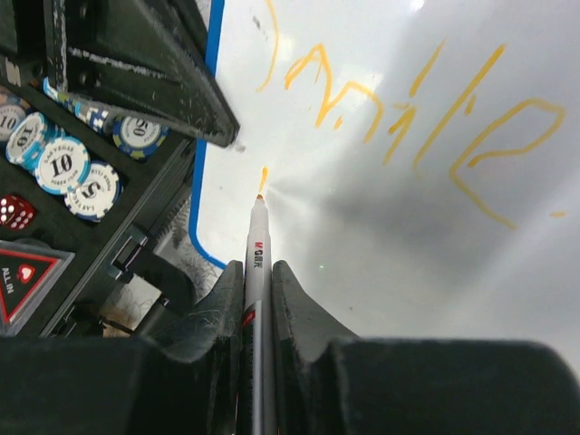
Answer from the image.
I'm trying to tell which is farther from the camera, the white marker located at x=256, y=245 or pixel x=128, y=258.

Pixel x=128, y=258 is more distant.

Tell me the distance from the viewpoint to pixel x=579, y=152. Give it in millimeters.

It's about 133 millimetres away.

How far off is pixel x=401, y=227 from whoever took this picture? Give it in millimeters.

It's 178 millimetres away.

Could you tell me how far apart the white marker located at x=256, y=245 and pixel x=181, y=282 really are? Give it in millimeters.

I get 130 millimetres.

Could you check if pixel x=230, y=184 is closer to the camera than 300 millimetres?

yes

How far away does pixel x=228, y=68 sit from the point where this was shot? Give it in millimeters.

The depth is 168 millimetres.

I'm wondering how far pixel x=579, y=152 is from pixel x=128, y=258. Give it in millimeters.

Just about 232 millimetres.

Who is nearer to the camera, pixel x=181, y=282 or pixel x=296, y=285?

It's pixel x=296, y=285.

